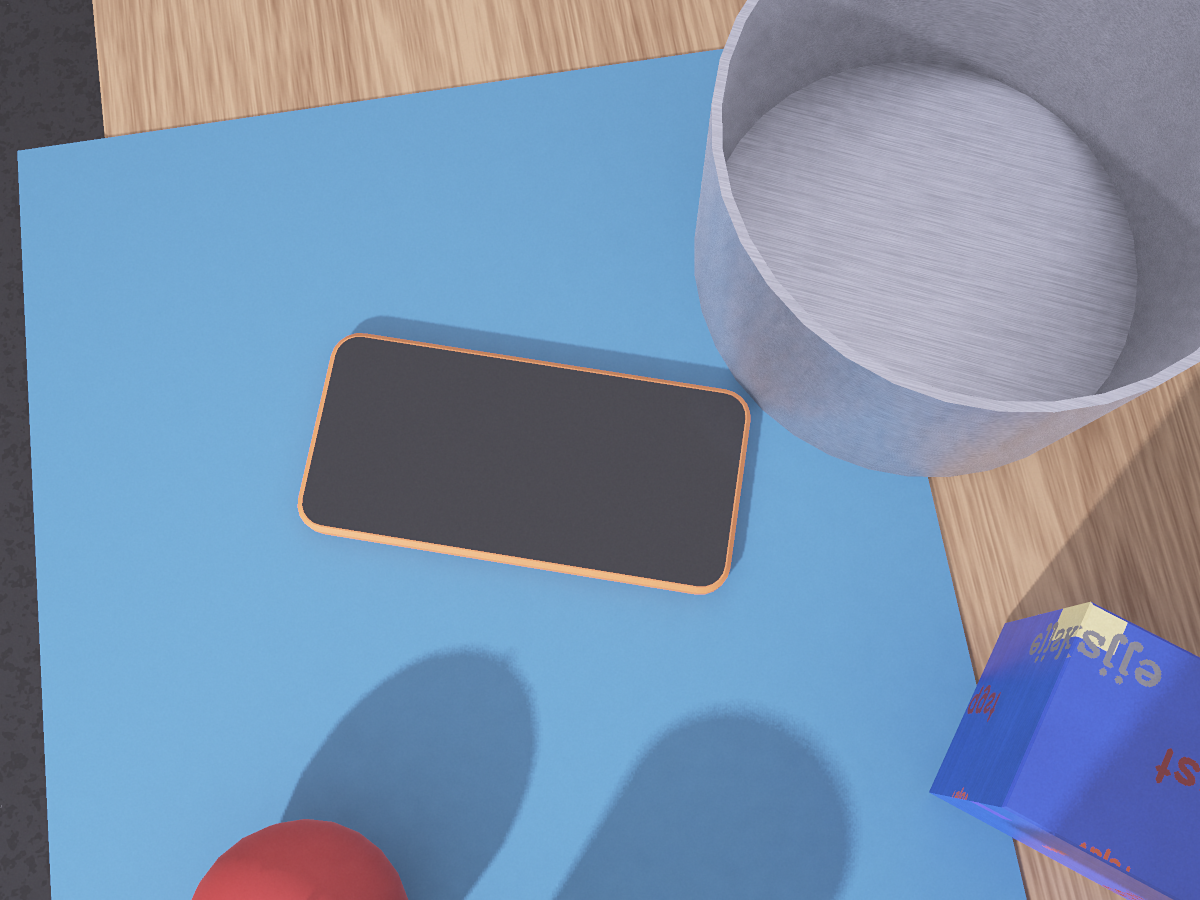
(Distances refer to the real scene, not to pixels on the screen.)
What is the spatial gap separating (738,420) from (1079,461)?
123mm

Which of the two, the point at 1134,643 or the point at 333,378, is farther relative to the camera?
the point at 333,378

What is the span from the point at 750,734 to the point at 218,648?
0.600ft

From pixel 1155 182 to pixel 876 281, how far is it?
10.1 centimetres

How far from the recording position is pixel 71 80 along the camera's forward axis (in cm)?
112.6

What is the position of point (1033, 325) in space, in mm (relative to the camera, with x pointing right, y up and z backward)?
(157, 45, -411)

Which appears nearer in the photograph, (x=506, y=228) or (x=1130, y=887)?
(x=1130, y=887)

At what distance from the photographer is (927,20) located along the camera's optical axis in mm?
411

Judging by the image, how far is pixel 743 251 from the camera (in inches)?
12.72

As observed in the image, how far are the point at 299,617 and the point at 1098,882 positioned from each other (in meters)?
0.276

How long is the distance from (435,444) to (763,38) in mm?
174

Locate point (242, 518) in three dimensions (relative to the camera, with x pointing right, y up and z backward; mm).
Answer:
(-125, -24, -399)

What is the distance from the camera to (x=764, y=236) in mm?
420

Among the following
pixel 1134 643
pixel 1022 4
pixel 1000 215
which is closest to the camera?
pixel 1134 643

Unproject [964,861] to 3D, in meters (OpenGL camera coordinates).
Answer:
(0.119, -0.134, -0.372)

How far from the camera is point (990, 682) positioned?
0.372 m

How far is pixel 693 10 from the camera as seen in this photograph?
1.470ft

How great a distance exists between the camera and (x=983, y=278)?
0.416 metres

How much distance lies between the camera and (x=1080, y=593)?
1.294 feet

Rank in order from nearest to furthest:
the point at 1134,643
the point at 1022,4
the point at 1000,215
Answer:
1. the point at 1134,643
2. the point at 1022,4
3. the point at 1000,215

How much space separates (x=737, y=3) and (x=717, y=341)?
5.66 inches

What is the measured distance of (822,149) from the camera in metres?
0.428
